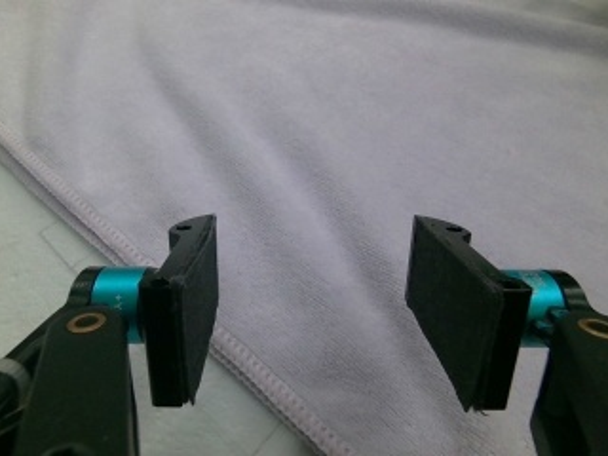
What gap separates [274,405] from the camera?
0.129m

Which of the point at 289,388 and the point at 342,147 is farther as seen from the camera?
the point at 342,147

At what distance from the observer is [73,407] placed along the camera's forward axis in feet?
0.159

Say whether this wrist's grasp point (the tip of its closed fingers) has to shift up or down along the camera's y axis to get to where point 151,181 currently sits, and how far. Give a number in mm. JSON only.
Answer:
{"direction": "up", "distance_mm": 27}

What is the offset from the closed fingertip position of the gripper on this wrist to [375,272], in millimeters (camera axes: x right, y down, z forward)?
(26, 11, 50)

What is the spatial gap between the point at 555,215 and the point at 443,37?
150 mm

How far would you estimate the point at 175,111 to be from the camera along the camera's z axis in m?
0.209

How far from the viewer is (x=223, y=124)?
20.7 centimetres

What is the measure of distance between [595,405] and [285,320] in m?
0.102

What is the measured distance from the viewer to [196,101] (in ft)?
0.708

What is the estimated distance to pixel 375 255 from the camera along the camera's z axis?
16.8 cm

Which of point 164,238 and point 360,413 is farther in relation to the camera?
point 164,238

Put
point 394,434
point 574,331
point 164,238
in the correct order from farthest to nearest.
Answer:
point 164,238, point 394,434, point 574,331

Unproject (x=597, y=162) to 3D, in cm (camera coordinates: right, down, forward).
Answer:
(14.9, -3.4, 22.0)

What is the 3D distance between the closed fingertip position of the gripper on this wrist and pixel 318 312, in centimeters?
4.5

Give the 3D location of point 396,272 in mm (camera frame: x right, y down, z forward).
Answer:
(35, 17, 164)

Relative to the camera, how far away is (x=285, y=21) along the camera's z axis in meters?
0.279

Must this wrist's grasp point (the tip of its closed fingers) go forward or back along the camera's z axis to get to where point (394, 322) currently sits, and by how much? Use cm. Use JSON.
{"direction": "forward", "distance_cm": 3.8}

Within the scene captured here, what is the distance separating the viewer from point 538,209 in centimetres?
19.3

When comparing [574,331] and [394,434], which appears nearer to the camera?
[574,331]

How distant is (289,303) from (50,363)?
3.99 inches

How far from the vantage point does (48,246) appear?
0.155 meters

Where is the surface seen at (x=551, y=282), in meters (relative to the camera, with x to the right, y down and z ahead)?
(0.047, 0.010, 0.081)

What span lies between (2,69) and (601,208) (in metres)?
0.317

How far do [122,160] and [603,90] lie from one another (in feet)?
0.927

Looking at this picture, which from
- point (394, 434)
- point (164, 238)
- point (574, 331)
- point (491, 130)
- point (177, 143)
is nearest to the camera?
point (574, 331)
